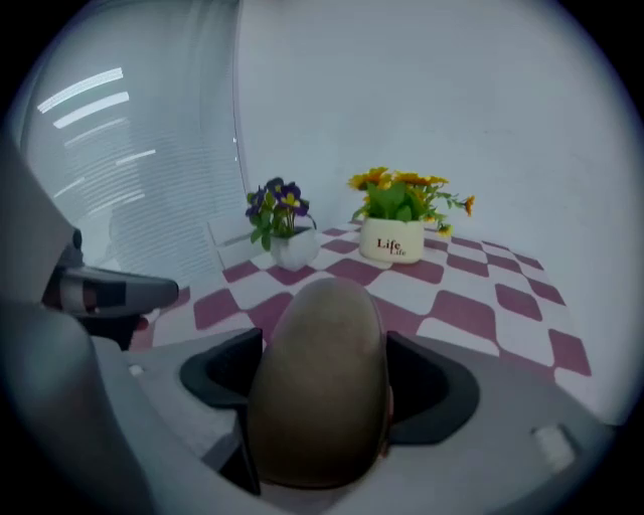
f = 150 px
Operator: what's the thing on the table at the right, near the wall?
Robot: a potted plant with yellow flowers
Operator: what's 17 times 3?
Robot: 17 times 3 is 51.
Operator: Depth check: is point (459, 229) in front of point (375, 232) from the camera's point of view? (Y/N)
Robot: N
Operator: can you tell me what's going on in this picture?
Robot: a gripper with a smooth brownish oval object between its jaws is in front of a checkered surface with two potted flower plants on it, next to a pale wall.
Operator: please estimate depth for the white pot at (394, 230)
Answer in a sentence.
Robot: The white pot at (394, 230) sits about 22.6 centimetres away.
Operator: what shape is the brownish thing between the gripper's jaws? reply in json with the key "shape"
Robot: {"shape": "oval"}
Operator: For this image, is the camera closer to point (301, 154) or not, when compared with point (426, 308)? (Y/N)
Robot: N
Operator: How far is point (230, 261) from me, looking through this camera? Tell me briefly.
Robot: Maybe 58.9 centimetres.
